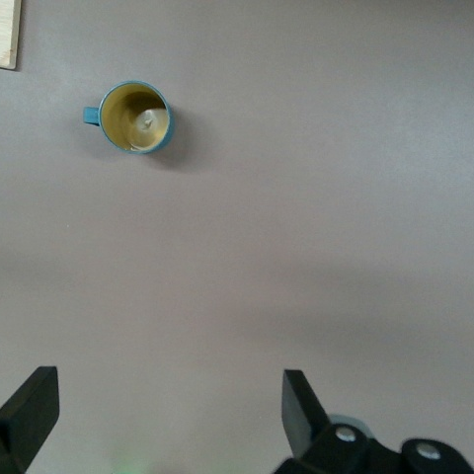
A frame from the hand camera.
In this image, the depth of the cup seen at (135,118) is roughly 53.0 centimetres.
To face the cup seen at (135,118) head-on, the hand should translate 7.3 centimetres to the left and 18.3 centimetres up.
